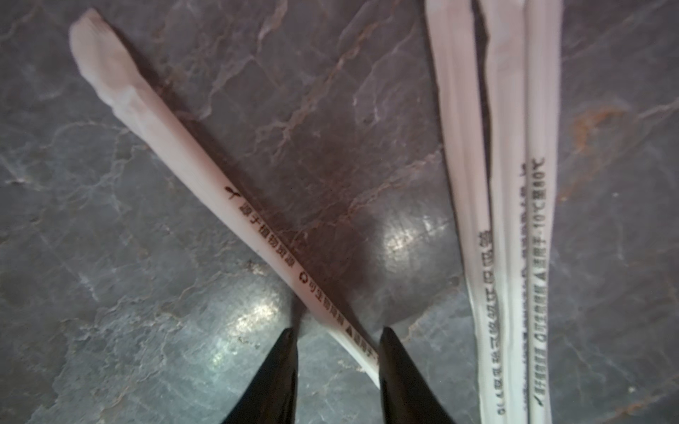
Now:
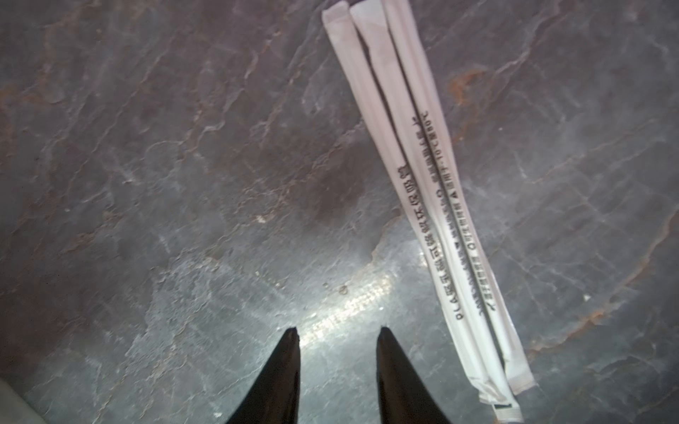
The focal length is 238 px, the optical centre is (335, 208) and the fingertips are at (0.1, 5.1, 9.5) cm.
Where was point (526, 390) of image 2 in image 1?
out of view
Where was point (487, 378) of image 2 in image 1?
out of view
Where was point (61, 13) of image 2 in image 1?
out of view
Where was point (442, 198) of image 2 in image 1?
[526, 278]
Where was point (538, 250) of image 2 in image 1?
[602, 340]
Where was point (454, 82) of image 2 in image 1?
[581, 120]
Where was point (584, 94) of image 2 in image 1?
out of view
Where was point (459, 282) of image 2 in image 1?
[512, 376]
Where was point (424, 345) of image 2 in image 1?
out of view
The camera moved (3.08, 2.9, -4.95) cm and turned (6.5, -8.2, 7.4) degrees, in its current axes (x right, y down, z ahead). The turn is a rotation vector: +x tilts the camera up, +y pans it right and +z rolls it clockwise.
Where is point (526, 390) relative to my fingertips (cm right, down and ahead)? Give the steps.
Match in image 1: out of view, so can't triangulate
Estimated depth ≈ 15.0 cm
Right of the camera ≈ 12.1 cm
Down from the camera ≈ 10.8 cm
From the fingertips = (right, down, depth) − fingertips = (12.1, 10.8, 15.0) − (0.1, 5.1, 9.5) = (12.0, 5.7, 5.5) cm
Is that point where the fingertips would close? no
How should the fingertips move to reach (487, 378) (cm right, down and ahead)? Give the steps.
Match in image 1: out of view, so can't triangulate
Estimated depth ≈ 14.8 cm
Right of the camera ≈ 9.5 cm
Down from the camera ≈ 9.9 cm
From the fingertips = (right, down, depth) − fingertips = (9.5, 9.9, 14.8) − (0.1, 5.1, 9.5) = (9.4, 4.8, 5.3) cm
Is that point where the fingertips would close? no
